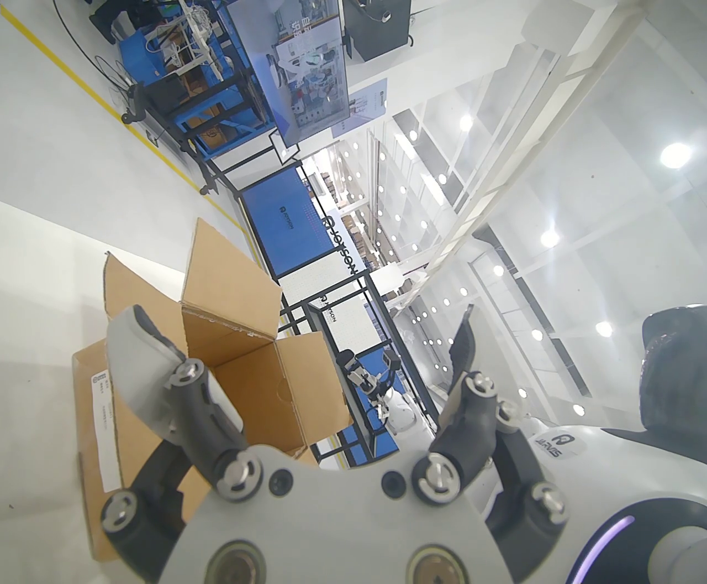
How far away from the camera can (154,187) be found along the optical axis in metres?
1.906

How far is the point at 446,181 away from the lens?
536.3 cm

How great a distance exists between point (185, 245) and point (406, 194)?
526.1 centimetres

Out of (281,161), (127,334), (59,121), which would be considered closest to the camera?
(127,334)

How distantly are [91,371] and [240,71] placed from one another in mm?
2727

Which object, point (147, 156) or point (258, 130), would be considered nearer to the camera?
point (147, 156)

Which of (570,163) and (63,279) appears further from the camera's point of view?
(570,163)

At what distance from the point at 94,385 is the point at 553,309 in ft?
20.917

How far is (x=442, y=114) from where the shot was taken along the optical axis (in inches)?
185.19

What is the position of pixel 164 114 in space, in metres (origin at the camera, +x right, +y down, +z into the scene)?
(-1.506, -1.577, 2.180)

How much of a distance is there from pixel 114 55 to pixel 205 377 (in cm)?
339.4

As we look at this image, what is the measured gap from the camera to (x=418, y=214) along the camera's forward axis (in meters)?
6.107

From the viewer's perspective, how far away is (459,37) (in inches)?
122.13

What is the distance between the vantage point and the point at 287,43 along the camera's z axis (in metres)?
1.959

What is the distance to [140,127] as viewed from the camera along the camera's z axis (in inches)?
79.18

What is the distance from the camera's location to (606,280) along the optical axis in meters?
3.805

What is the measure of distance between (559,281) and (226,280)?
230.77 inches

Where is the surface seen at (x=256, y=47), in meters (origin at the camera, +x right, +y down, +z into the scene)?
(-0.615, -1.881, 1.890)

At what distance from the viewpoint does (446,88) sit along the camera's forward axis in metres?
3.817

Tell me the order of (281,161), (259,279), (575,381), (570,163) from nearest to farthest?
(259,279)
(281,161)
(570,163)
(575,381)

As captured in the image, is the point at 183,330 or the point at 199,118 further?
the point at 199,118

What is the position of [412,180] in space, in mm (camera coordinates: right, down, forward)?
(1587, -2470, 5546)

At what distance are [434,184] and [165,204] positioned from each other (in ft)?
16.496
